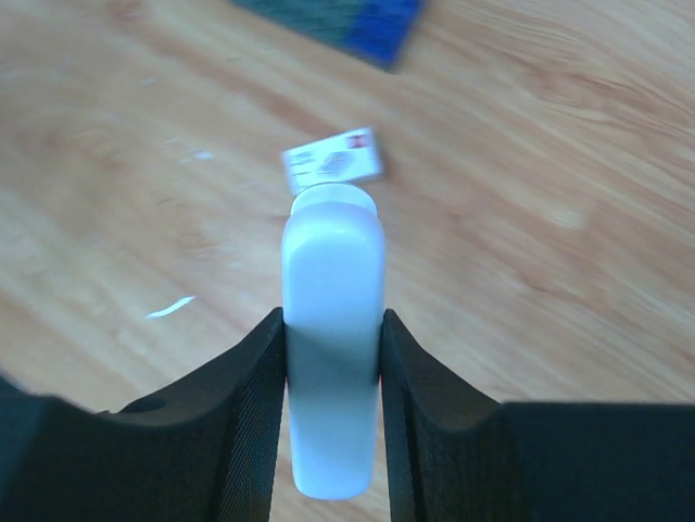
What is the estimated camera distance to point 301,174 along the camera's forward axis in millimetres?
293

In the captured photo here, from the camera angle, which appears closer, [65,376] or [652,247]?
[652,247]

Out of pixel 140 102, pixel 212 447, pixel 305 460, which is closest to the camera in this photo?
pixel 212 447

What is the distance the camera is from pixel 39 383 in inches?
13.25

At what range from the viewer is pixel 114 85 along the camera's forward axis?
33.6 centimetres

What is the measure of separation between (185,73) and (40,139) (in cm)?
12.1

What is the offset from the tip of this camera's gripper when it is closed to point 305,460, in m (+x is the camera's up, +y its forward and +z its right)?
(-0.045, 0.001, -0.010)

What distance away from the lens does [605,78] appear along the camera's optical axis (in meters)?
0.28

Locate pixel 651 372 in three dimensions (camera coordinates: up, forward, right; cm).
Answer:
(-6.6, 27.2, 18.0)

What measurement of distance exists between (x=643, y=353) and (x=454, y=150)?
0.17 metres

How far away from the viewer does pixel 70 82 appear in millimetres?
342

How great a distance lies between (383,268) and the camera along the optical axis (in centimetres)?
12.4

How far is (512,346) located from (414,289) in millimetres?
69

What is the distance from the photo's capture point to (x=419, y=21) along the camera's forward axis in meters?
0.30

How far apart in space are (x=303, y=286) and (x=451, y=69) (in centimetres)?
23.2

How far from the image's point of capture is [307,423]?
0.468 ft

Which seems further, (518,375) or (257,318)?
(257,318)

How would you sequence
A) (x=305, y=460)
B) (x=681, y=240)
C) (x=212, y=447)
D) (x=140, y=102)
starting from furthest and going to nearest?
(x=140, y=102) → (x=681, y=240) → (x=305, y=460) → (x=212, y=447)

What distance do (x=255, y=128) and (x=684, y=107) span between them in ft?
0.88

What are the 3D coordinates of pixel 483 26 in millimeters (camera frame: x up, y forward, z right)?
(150, 295, 87)

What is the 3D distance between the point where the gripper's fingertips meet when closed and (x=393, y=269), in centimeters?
15.4

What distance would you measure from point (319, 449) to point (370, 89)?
0.23 meters

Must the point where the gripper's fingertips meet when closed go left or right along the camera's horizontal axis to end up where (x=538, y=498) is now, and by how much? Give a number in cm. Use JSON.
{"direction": "right", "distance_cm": 1.8}

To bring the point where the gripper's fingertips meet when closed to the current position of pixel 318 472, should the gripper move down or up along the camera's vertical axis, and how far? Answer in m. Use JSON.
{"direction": "down", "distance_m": 0.050}

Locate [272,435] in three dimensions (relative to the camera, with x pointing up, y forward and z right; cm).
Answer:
(-4.4, 11.8, -1.9)

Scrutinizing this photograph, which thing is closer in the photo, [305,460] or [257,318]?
[305,460]

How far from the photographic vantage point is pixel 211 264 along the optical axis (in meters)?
0.32
